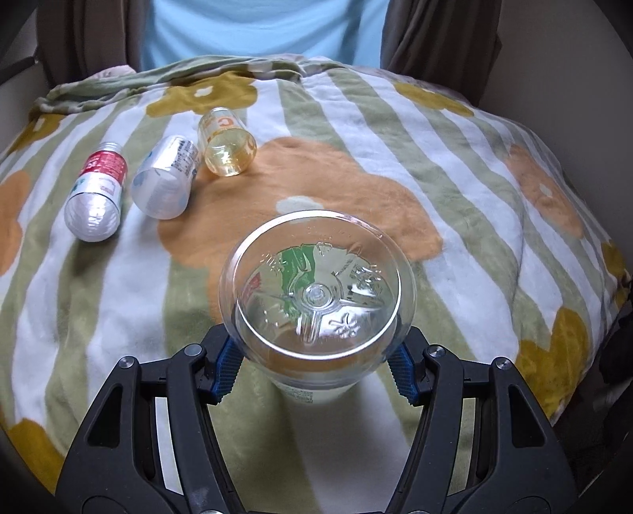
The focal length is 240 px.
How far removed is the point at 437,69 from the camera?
82.4cm

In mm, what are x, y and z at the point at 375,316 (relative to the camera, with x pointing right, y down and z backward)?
(19, 24, -77)

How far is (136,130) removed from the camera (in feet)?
1.00

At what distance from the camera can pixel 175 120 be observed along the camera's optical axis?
0.33 m

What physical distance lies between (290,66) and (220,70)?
0.18m

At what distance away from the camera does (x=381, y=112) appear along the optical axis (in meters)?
0.40

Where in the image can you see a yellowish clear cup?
(227, 142)

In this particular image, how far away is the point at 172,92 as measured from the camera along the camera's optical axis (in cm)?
40.4

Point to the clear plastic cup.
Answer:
[316, 297]

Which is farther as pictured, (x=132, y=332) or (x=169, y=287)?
(x=169, y=287)

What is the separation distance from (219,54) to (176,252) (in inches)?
40.57

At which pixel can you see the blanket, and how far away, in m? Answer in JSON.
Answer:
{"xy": [454, 166], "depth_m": 0.340}

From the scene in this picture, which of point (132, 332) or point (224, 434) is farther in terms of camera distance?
point (132, 332)

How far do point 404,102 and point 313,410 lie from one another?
54.5cm

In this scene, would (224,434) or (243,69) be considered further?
(243,69)

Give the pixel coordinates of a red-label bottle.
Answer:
(97, 192)

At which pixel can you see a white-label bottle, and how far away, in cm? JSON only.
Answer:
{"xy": [166, 178], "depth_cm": 18.0}

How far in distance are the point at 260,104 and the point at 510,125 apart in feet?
2.13

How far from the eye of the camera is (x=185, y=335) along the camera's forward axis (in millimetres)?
137

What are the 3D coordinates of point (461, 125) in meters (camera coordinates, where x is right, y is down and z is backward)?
(0.314, -0.256, -0.419)

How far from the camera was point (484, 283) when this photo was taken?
188 mm

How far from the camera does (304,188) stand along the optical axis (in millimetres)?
255
